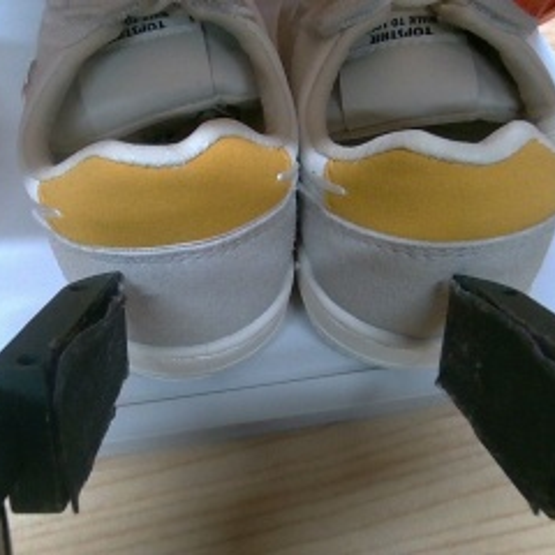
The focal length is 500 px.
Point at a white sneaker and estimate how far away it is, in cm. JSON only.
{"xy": [158, 123], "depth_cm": 9.9}
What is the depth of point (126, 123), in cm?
9.6
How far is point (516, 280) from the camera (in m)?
0.099
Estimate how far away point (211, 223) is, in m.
0.089
